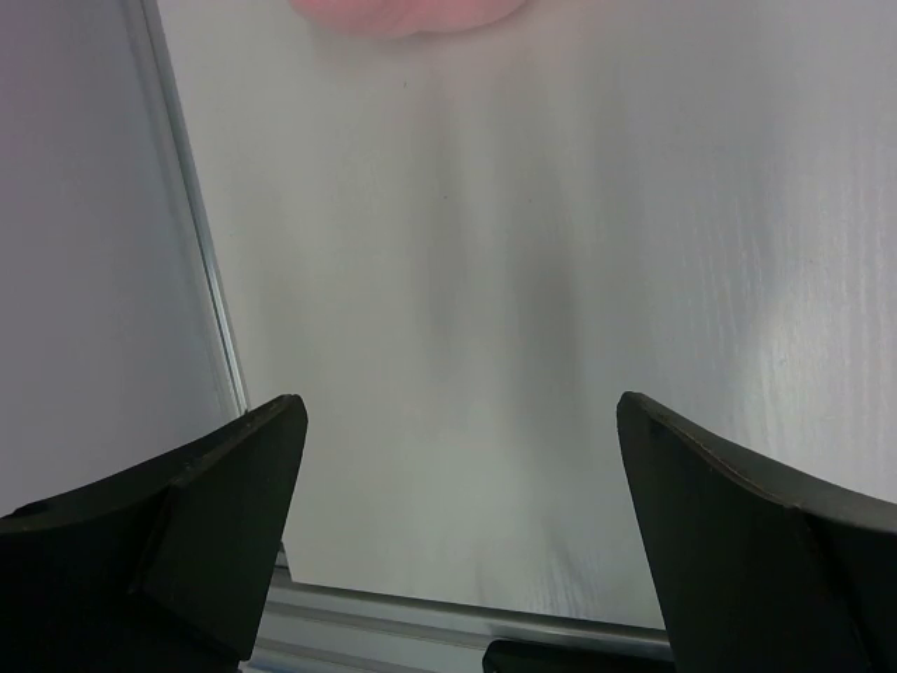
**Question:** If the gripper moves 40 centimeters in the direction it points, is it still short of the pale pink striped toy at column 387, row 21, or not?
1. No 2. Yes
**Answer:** 1

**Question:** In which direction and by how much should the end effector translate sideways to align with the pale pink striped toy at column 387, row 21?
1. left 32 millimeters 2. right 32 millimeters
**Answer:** 1

